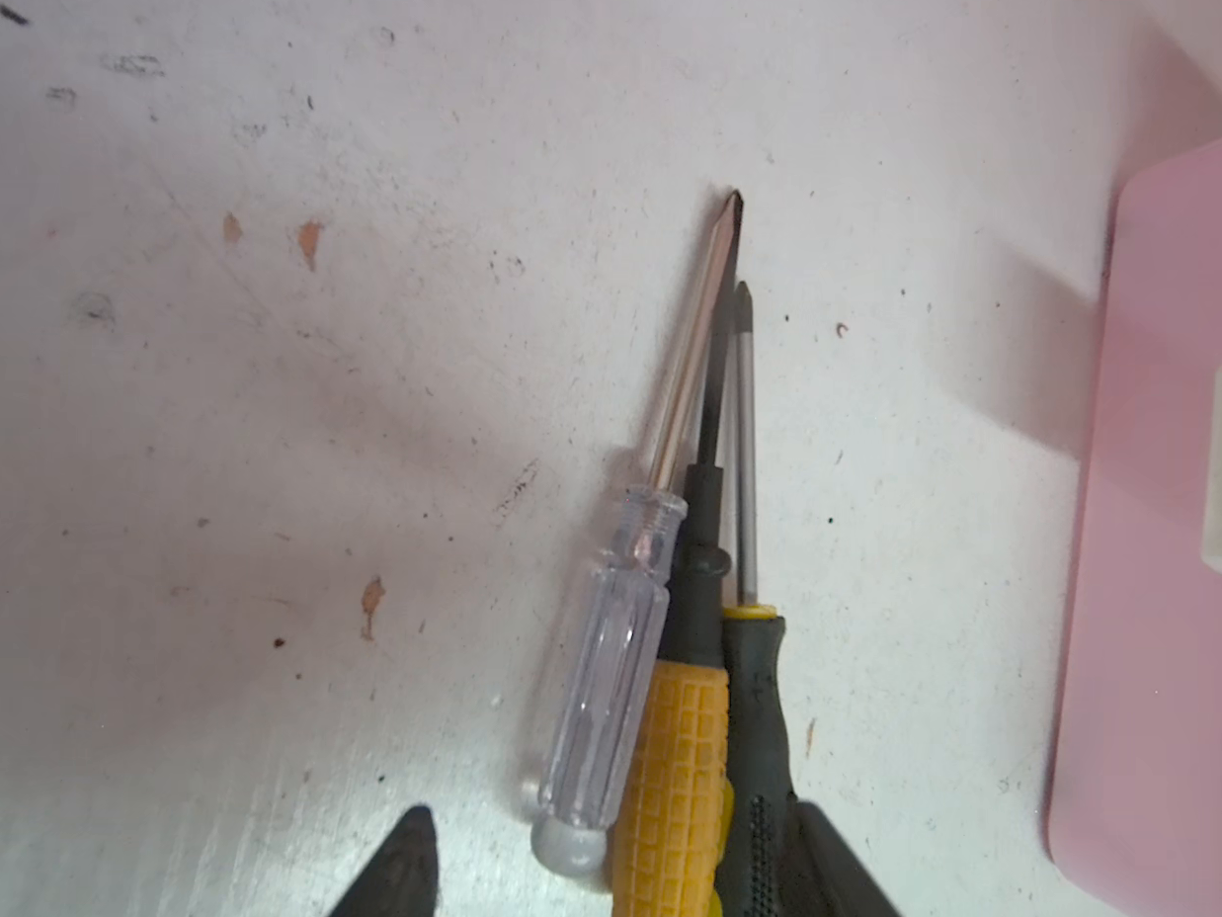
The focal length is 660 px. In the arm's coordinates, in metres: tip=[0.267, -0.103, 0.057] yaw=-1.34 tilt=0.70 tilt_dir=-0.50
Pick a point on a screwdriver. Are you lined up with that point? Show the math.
Screwdriver: at (581, 790)
Spot straight below the gripper: (480, 743)
Offset right in the picture ~ 0.016 m
Offset up in the picture ~ -0.007 m
Picture right, in the arm's axes = (cos(yaw), sin(yaw)) = (cos(-1.34), sin(-1.34)) = (0.229, -0.973)
Picture up, in the arm's axes = (-sin(yaw), cos(yaw)) = (0.973, 0.229)
Move = offset right * picture right + offset up * picture up = 0.016 * (0.229, -0.973) + (-0.007) * (0.973, 0.229) = (-0.003, -0.017) m
New position = tip + move = (0.267, -0.103) + (-0.003, -0.017) = (0.264, -0.120) m
Distance to move = sqrt((-0.003)**2 + (-0.017)**2) = 0.017 m
Lined up (within 0.02 m)? 0.017 < 0.02, so yes
